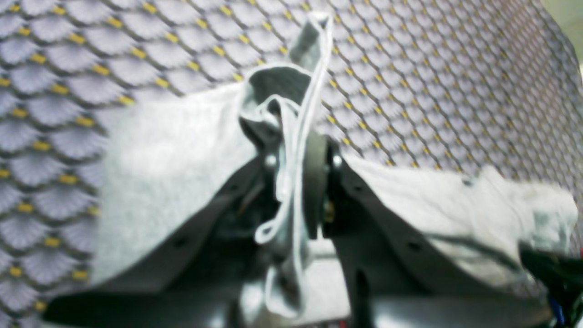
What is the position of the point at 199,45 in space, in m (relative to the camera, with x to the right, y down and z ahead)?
(-0.080, -0.099, 0.203)

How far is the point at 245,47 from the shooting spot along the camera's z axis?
0.716 feet

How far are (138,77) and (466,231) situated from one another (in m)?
0.33

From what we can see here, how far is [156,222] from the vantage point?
6.72 inches

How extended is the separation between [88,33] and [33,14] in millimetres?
34

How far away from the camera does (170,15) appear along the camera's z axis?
19.9 centimetres

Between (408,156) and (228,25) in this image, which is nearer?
(228,25)

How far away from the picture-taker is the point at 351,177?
9.2 cm

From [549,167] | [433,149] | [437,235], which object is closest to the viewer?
[437,235]

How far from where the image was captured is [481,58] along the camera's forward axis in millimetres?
362

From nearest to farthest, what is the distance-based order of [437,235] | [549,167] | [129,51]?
[129,51] → [437,235] → [549,167]

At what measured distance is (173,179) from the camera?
0.18m

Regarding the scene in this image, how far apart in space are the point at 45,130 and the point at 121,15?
0.10 metres

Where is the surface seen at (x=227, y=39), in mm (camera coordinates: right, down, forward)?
(-59, -109, 213)

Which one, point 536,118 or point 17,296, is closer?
point 17,296

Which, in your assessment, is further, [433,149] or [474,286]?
[433,149]

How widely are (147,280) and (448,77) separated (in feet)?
1.26

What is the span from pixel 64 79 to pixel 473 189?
1.290ft

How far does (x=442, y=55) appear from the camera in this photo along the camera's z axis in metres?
0.33

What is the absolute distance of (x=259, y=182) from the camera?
0.09m

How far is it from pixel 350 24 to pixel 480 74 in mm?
222

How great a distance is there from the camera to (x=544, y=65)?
433 millimetres

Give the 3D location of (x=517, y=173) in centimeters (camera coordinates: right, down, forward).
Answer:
(31.4, 1.0, 34.8)
